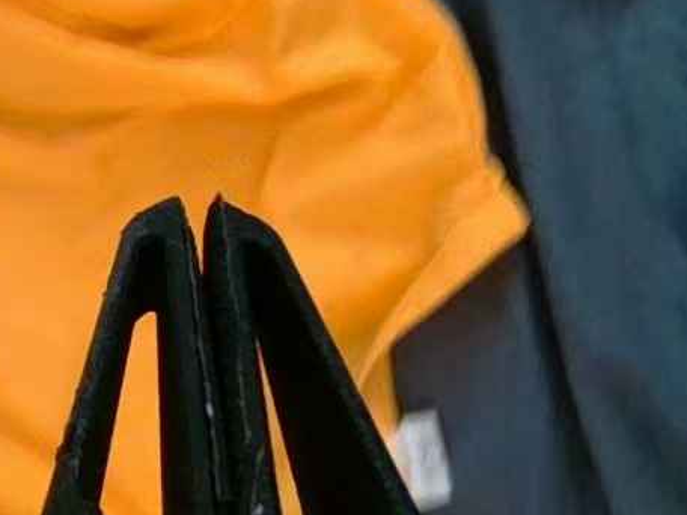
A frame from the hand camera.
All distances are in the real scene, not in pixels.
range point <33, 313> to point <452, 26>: 0.166 meters
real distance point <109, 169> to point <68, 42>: 0.045 meters
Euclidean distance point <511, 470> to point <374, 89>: 0.124 meters
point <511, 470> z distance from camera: 0.308 meters
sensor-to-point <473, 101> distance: 0.312 meters
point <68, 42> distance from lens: 0.317 meters
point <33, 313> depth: 0.321 meters
